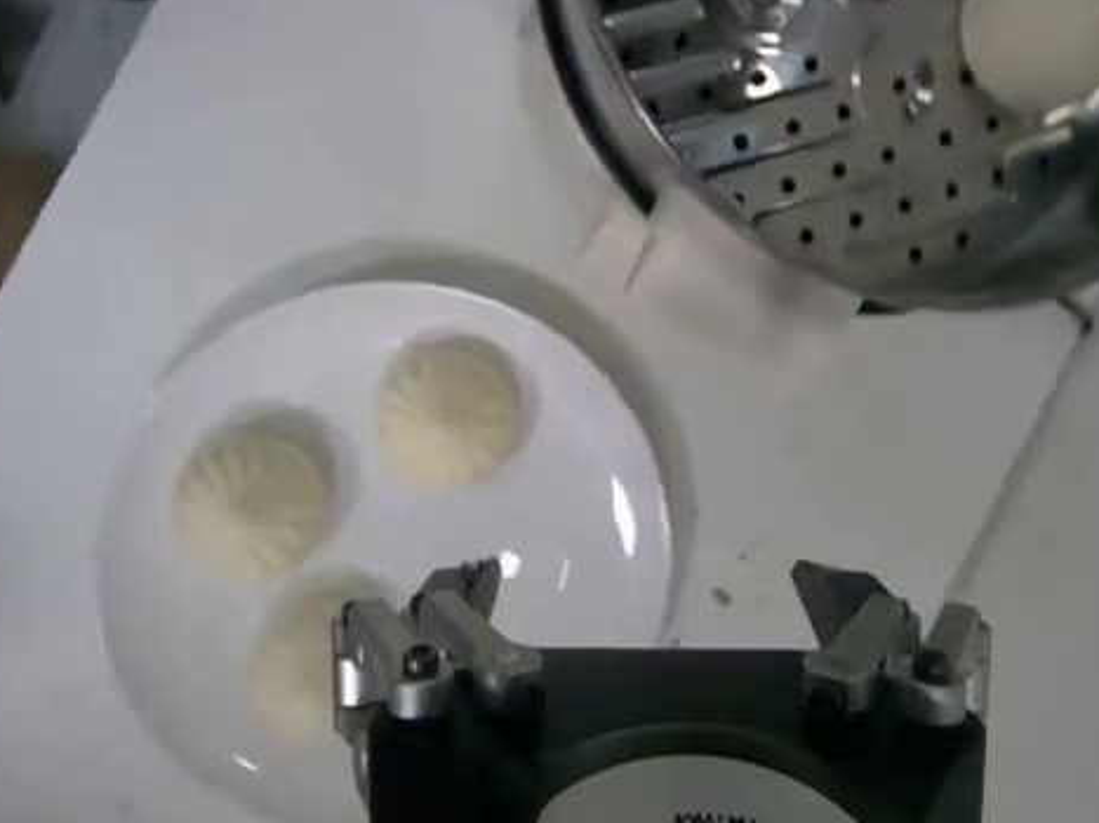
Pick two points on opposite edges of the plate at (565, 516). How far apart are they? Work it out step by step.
Physical size ~ 30.9 cm
Edges: (118, 678), (613, 384)
Size in pixels = sqrt((613 - 118)**2 + (678 - 384)**2) = 576 px
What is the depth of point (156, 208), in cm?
41.3
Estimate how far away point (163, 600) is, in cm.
41.7
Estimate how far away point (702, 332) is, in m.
0.29
